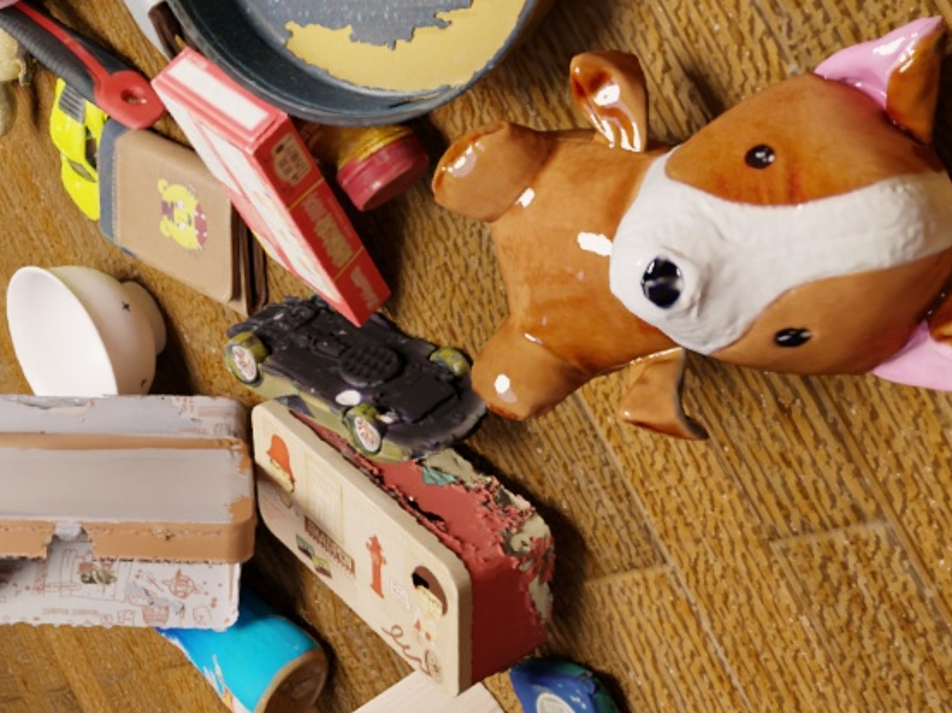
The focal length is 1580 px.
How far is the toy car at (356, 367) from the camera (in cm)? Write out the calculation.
Edges: (235, 324), (475, 429)
Real size ≈ 12.9 cm
Apparent size = sqrt((475 - 235)^2 + (429 - 324)^2) = 262 px
Distance from the camera = focal length * real size / apparent size = 1580 * 12.9 / 262 = 77.8 cm
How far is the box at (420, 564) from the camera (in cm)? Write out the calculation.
Edges: (266, 401), (531, 654)
Real size ≈ 18.3 cm
Apparent size = sqrt((531 - 266)^2 + (654 - 401)^2) = 366 px
Distance from the camera = focal length * real size / apparent size = 1580 * 18.3 / 366 = 79.0 cm
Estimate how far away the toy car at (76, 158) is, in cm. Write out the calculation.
Edges: (57, 78), (100, 220)
Real size ≈ 8.9 cm
Apparent size = sqrt((100 - 57)^2 + (220 - 78)^2) = 148 px
Distance from the camera = focal length * real size / apparent size = 1580 * 8.9 / 148 = 95.0 cm
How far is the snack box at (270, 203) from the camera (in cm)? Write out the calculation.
Edges: (182, 49), (370, 316)
Real size ≈ 15.4 cm
Apparent size = sqrt((370 - 182)^2 + (316 - 49)^2) = 327 px
Distance from the camera = focal length * real size / apparent size = 1580 * 15.4 / 327 = 74.4 cm
